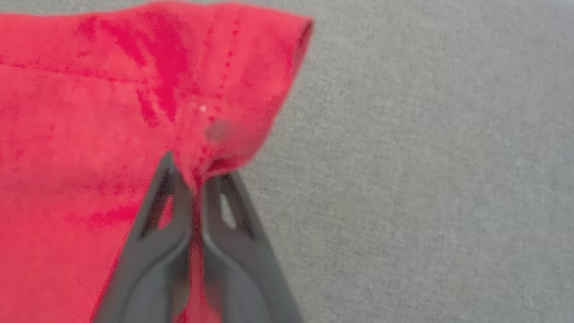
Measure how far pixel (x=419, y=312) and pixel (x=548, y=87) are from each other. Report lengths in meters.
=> The straight-line distance between pixel (x=419, y=312) and pixel (x=548, y=87) is 0.186 m.
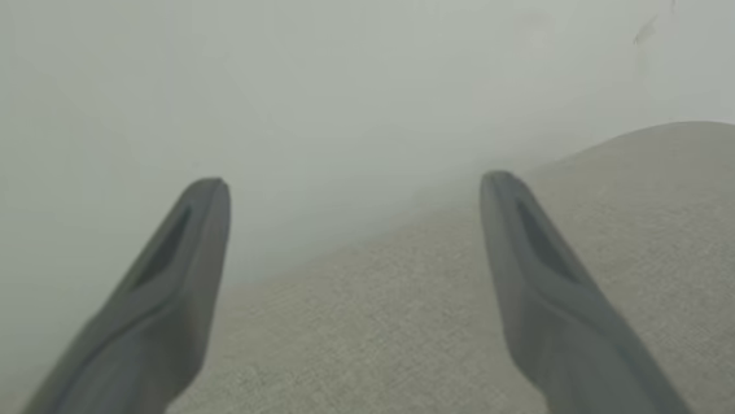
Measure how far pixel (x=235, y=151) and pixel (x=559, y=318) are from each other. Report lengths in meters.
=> The straight-line distance between pixel (x=235, y=151) and pixel (x=559, y=318) is 0.440 m.
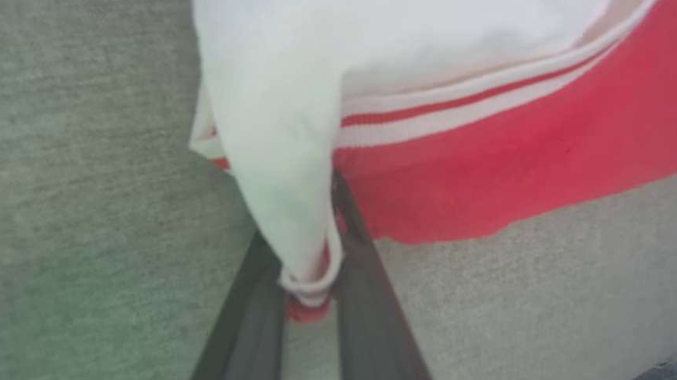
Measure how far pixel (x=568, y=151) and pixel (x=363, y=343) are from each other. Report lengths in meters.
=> The straight-line distance between pixel (x=568, y=151) and pixel (x=363, y=343) is 0.093 m.
